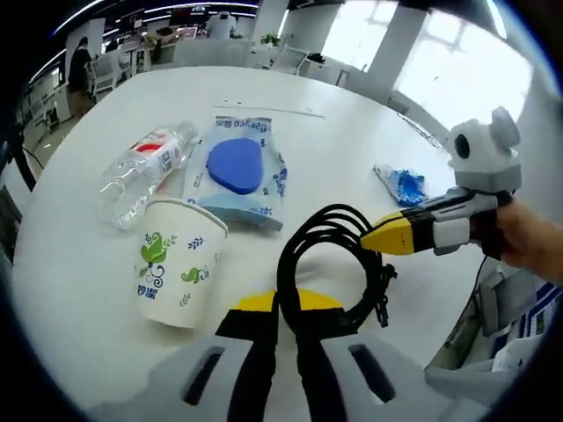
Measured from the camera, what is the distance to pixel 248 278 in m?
0.159

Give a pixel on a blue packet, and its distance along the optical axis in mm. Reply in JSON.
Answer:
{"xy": [403, 186], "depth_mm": 330}

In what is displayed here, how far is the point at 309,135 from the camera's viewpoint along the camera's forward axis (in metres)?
0.359

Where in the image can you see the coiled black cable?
(339, 264)

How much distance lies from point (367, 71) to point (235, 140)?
3276 millimetres

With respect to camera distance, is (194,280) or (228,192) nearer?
(194,280)

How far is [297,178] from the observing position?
0.263 metres

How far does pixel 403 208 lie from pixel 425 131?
160.7cm

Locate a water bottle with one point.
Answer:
[145, 171]

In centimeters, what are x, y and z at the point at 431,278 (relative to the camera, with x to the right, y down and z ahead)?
(23.2, 11.1, 21.4)

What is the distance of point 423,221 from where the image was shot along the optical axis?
0.375 feet

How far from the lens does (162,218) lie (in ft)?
0.341

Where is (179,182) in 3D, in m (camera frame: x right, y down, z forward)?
(-0.134, -0.033, 0.201)

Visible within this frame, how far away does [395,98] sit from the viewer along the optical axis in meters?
1.801

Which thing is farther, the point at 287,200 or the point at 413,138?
the point at 413,138

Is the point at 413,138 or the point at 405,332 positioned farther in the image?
the point at 413,138

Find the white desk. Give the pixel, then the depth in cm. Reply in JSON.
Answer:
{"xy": [352, 149], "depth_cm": 37.8}

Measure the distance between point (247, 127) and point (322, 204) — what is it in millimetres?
178

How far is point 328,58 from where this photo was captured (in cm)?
296.0

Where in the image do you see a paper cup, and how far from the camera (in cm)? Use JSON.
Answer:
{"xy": [180, 264], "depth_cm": 9.8}

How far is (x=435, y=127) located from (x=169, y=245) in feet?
8.562

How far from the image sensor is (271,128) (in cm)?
33.7
